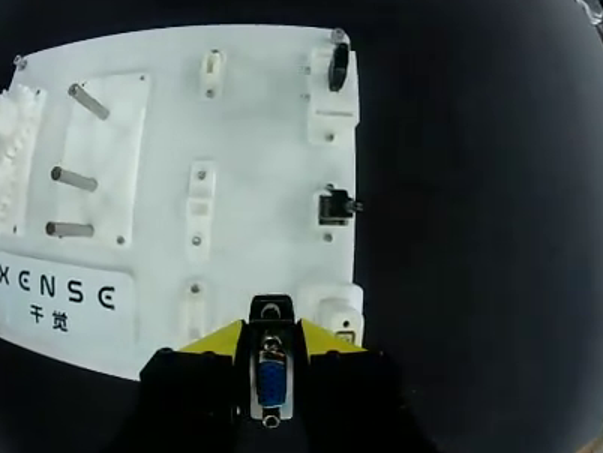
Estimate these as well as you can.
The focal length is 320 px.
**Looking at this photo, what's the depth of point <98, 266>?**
It's 17.7 cm away.

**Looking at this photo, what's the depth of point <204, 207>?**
It's 18.0 cm away.

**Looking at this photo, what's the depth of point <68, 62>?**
It's 17.9 cm away.

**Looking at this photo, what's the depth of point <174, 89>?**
It's 18.6 cm away.

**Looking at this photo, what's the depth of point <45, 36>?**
It's 18.2 cm away.

